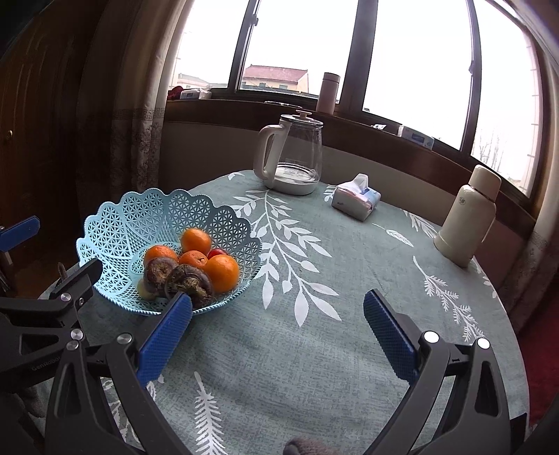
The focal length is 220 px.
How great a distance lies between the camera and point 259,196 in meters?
0.466

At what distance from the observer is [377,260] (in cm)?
34.6

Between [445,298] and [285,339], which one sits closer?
[285,339]

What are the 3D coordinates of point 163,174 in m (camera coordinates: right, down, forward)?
(-0.607, -0.300, 1.002)

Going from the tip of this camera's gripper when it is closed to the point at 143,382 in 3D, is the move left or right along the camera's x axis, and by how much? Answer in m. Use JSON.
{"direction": "left", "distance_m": 0.050}

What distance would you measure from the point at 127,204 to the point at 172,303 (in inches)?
9.10

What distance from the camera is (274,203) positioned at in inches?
17.98

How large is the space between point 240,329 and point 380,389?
0.157 meters

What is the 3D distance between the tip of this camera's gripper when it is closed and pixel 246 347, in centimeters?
9.7

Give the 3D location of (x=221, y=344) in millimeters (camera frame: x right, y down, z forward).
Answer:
(-53, 108, 180)

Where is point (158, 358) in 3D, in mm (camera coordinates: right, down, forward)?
(-49, 53, 68)

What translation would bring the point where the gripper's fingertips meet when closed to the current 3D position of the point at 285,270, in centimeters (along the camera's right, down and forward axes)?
(1.0, 1.8, 16.3)

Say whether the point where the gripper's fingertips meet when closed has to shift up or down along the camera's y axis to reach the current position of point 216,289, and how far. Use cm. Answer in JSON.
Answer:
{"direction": "down", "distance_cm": 2.1}

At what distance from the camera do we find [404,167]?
639mm

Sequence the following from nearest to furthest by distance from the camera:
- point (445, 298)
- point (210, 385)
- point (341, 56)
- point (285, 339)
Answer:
point (210, 385) < point (285, 339) < point (445, 298) < point (341, 56)

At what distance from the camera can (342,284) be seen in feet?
0.948

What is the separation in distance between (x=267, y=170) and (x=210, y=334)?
1.346 ft

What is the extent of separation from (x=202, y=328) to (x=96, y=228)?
174mm

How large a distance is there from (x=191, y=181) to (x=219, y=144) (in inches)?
9.63

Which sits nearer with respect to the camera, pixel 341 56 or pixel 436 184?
pixel 436 184

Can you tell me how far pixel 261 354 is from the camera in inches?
7.01

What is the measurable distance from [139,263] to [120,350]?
0.682ft

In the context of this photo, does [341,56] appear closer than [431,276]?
No

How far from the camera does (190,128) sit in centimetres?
84.9

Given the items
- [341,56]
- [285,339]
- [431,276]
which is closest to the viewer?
[285,339]

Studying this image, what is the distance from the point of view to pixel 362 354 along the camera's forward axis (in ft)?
0.631

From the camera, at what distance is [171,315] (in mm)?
86
